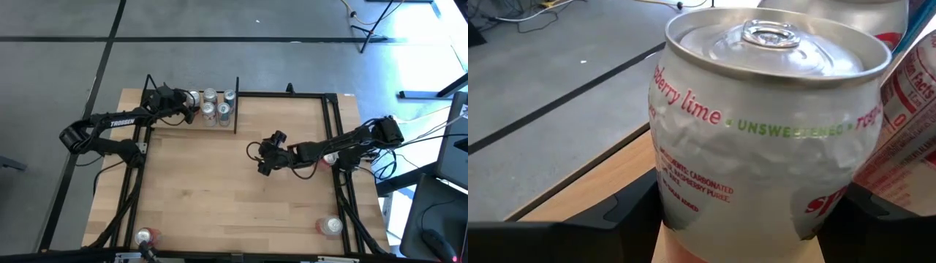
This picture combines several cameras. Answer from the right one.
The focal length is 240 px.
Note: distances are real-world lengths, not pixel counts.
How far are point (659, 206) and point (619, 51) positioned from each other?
1.95 m

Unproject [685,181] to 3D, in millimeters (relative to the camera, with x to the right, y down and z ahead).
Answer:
(-5, 13, 65)

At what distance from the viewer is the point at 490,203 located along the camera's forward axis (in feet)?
3.40

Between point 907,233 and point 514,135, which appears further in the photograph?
point 514,135

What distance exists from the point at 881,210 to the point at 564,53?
7.109 ft

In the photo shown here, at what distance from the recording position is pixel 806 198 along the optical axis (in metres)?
0.06

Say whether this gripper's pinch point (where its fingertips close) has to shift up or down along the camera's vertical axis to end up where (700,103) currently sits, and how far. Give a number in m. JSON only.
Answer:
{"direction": "up", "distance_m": 0.026}

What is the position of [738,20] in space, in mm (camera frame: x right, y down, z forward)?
(13, -42, 87)

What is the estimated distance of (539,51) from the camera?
1.83 meters

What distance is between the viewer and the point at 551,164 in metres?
1.17

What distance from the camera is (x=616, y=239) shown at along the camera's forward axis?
5.8cm

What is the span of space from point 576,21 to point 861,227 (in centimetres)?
261.4

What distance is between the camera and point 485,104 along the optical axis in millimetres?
1458

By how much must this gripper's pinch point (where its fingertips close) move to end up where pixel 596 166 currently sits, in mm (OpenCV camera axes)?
(-93, 6, 71)

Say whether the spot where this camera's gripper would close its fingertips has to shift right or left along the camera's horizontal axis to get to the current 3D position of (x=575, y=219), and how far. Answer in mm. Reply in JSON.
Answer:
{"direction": "left", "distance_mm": 42}

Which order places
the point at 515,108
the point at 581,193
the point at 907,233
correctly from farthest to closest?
1. the point at 515,108
2. the point at 581,193
3. the point at 907,233

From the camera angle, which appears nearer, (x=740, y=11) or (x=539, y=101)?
(x=740, y=11)

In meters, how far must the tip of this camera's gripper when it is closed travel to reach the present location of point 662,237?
0.07

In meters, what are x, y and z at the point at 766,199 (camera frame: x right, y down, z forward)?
(0.016, 0.017, 0.061)

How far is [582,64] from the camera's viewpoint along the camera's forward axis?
1.72 meters

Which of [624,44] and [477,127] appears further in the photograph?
[624,44]

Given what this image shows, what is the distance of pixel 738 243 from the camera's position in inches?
2.86

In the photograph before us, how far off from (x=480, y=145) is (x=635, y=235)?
1672 millimetres

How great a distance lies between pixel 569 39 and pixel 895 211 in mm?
2343

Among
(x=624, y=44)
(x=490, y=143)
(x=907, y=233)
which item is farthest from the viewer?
(x=624, y=44)

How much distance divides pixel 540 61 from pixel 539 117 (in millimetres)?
632

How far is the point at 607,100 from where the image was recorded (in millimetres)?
1455
